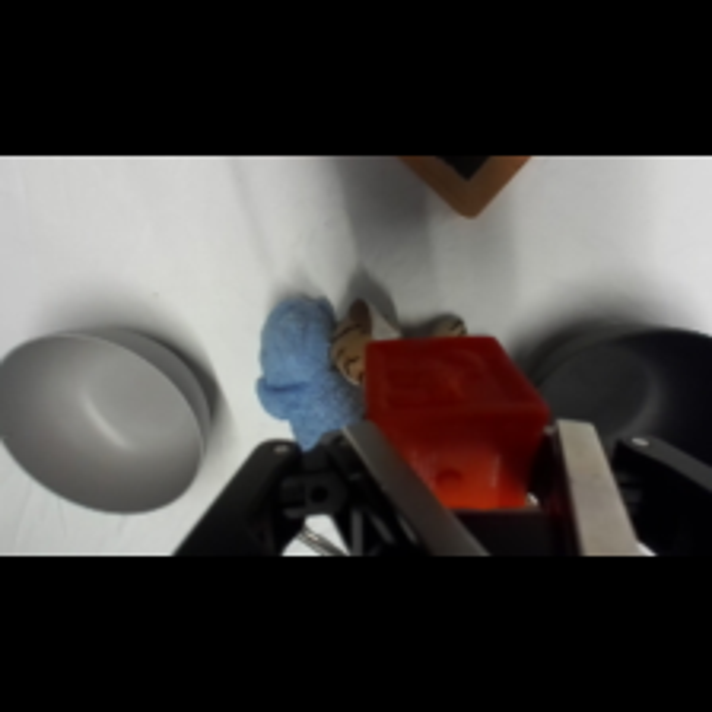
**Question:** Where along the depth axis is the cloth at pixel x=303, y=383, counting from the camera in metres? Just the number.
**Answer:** 0.303

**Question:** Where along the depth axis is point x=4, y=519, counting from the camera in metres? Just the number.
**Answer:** 0.447

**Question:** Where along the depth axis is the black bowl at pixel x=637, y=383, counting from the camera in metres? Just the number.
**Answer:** 0.331

